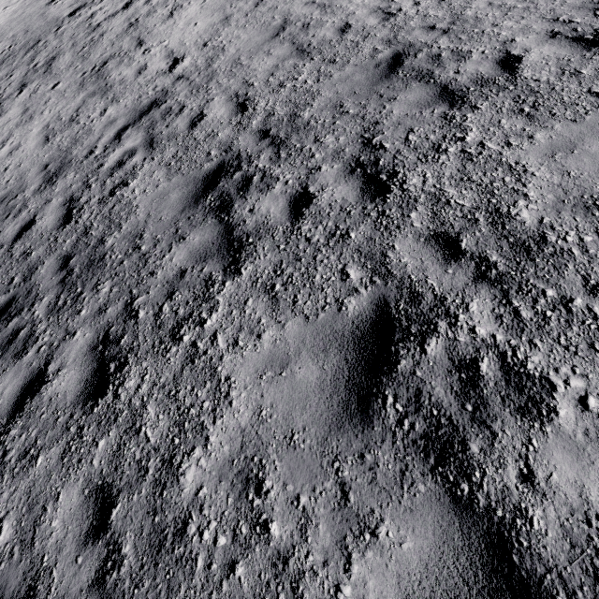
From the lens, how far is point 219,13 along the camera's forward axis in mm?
9297

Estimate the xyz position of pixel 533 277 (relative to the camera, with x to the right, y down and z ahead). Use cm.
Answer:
(214, -20, 275)

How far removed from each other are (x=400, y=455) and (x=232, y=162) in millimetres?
5096

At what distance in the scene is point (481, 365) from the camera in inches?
96.7

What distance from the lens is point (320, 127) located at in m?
5.12

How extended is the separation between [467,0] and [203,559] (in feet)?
33.8

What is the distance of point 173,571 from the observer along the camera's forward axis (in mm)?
2238

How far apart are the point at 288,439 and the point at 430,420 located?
115cm

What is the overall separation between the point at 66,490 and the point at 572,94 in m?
7.41

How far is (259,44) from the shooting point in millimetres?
7695

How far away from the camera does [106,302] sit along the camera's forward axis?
415 centimetres

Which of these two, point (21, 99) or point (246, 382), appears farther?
point (21, 99)

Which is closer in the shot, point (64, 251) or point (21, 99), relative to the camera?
point (64, 251)

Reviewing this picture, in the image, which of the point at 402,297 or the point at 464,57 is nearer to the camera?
the point at 402,297

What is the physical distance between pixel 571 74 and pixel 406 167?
2.76 metres

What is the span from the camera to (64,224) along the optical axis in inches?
225

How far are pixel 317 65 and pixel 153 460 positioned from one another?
25.2ft

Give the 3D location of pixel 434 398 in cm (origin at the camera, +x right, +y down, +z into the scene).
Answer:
(109, 79, 241)

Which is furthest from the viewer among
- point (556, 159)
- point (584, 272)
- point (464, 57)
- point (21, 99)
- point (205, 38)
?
point (21, 99)

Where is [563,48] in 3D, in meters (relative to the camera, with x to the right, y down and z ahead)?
(4.04, -3.84, 4.57)

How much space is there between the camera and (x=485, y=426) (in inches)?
87.4

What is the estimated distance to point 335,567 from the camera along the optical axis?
2006mm

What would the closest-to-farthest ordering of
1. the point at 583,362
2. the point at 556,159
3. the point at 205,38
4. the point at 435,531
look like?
the point at 435,531, the point at 583,362, the point at 556,159, the point at 205,38
